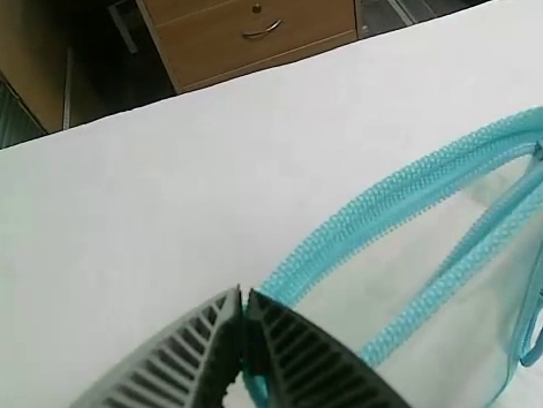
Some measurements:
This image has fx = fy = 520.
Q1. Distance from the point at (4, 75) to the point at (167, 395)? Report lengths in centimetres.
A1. 156.7 cm

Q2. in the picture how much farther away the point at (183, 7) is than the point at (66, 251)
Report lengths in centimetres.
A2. 102.5 cm

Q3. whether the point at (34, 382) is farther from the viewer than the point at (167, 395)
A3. yes

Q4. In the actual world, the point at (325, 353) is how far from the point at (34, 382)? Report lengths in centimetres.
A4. 41.7 cm

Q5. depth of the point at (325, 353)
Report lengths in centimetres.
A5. 10.4 cm

